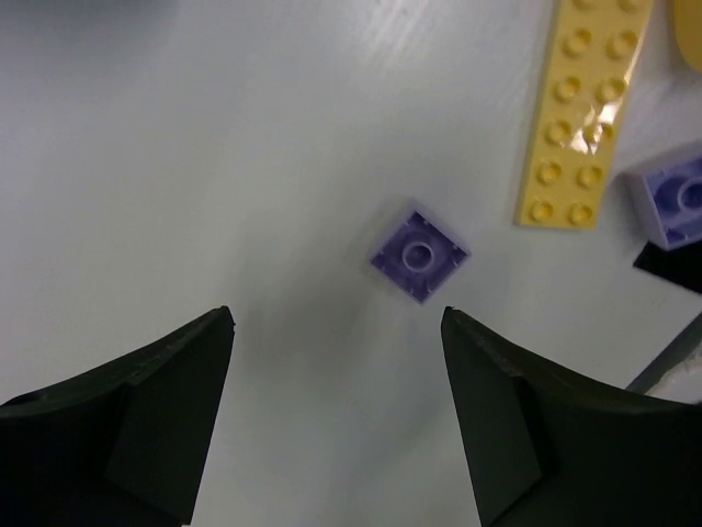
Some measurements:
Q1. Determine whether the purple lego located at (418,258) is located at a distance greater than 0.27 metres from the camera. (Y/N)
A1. N

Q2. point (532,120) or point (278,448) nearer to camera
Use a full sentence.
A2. Between point (532,120) and point (278,448), the one more in the foreground is point (532,120).

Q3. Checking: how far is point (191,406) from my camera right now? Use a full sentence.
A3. The depth of point (191,406) is 0.112 metres.

